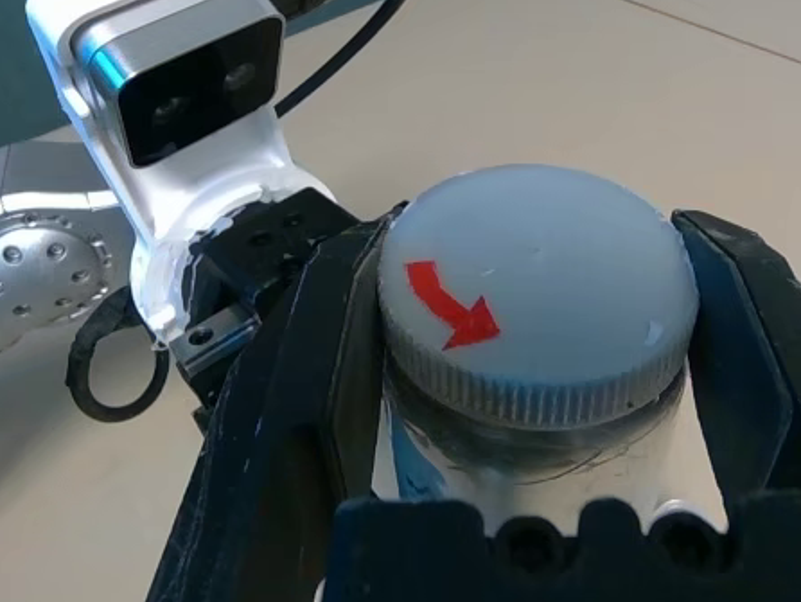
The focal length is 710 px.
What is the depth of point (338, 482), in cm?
8.3
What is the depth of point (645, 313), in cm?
10.2
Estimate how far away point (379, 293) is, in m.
0.107
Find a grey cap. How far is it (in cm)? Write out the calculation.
Pixel: (539, 288)
Opposite edges: (381, 297), (697, 297)
Size in the image = 697 - 381 = 316 px
Actual size ≈ 4.7 cm
Distance = focal length × actual size / size in the image = 710 × 4.7 / 316 = 10.6 cm
